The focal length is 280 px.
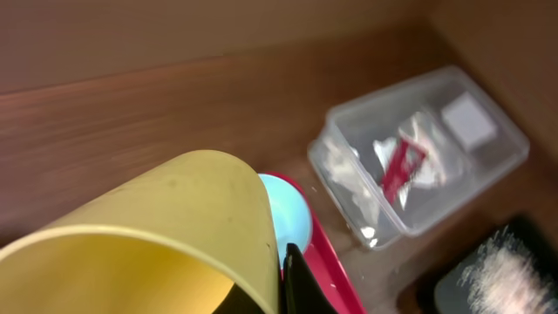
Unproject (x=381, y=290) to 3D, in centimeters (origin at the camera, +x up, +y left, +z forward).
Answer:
(-17.8, -13.8, 37.9)

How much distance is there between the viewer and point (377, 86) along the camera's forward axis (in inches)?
22.56

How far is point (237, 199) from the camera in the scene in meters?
0.095

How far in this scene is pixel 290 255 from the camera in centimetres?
8.1

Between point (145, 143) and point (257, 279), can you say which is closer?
point (257, 279)

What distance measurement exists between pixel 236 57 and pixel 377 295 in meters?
0.444

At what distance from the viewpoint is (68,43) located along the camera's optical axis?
35.8cm

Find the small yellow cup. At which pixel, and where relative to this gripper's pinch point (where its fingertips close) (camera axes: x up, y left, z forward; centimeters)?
(149, 235), offset (1.8, 2.5, -3.9)

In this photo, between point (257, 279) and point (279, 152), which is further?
point (279, 152)

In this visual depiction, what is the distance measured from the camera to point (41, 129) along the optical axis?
367 millimetres

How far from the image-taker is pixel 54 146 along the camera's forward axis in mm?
361

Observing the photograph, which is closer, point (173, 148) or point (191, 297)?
point (191, 297)

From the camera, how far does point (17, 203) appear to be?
1.055ft

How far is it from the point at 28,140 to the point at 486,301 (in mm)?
665

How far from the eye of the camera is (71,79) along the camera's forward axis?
15.90 inches

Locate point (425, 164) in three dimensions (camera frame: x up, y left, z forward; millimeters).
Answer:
(-11, -243, 468)

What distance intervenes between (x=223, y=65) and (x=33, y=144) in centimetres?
29.4

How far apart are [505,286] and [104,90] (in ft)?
2.201
